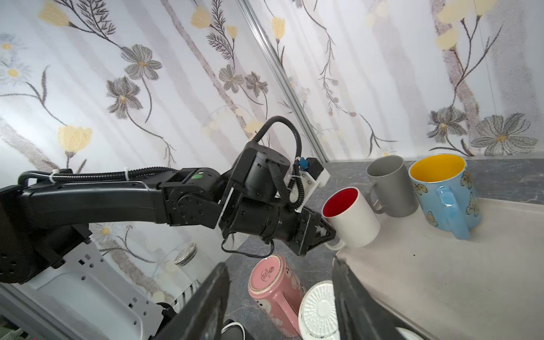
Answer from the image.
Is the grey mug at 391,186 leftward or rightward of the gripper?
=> right
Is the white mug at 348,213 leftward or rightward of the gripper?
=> right
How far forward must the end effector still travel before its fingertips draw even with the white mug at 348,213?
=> 202 mm
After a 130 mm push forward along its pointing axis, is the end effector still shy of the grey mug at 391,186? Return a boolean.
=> true
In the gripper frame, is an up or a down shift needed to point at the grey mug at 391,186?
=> down
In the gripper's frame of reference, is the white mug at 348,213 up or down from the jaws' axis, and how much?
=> 138 mm down
